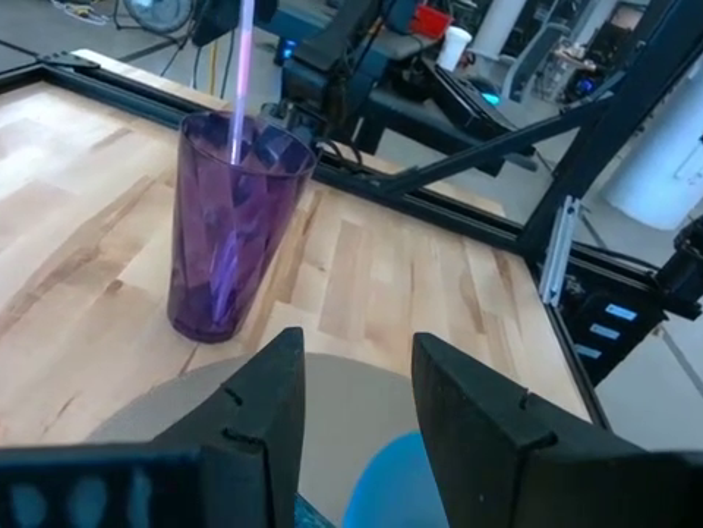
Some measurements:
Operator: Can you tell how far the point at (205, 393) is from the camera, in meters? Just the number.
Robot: 0.323
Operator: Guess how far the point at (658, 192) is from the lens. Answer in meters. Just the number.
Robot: 3.756
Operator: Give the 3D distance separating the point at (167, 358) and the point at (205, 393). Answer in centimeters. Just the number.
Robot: 4.1
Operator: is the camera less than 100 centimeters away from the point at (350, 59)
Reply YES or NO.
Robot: YES
